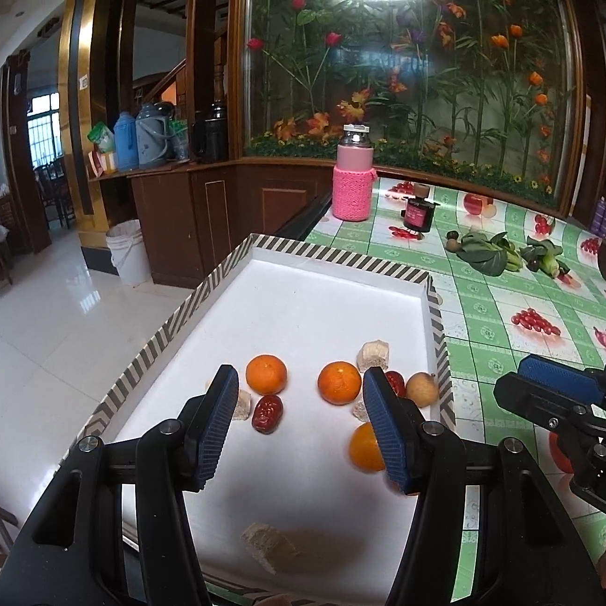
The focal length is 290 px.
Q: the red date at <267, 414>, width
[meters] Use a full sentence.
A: The width across the red date at <267, 414> works out to 0.019 meters.
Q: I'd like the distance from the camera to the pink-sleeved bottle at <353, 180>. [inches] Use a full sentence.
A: The pink-sleeved bottle at <353, 180> appears at a camera distance of 19.0 inches.
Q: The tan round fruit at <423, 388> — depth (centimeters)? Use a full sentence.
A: The tan round fruit at <423, 388> appears at a camera distance of 19.6 centimeters.
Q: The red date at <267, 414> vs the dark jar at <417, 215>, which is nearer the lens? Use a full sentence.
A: Of the red date at <267, 414> and the dark jar at <417, 215>, the shallower in depth is the red date.
